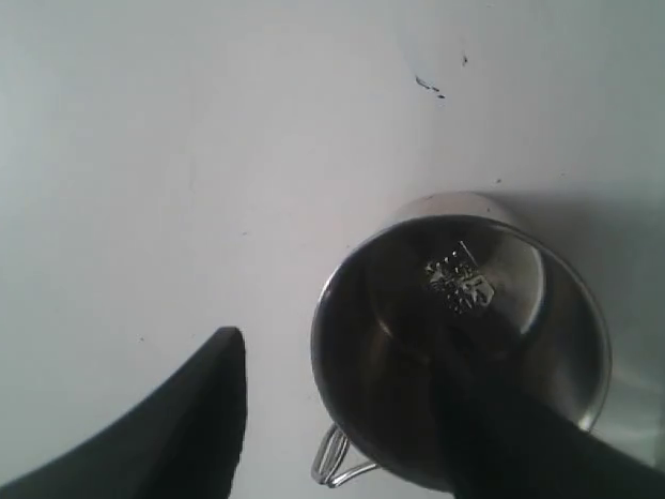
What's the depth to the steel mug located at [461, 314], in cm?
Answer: 22.0 cm.
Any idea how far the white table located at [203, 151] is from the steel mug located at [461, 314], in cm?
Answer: 13.5 cm.
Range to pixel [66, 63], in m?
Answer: 0.248 m.
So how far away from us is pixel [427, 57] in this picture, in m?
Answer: 0.212 m.
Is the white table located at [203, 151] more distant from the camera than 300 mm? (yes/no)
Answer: No.
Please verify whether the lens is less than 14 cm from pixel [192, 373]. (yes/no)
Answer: Yes.
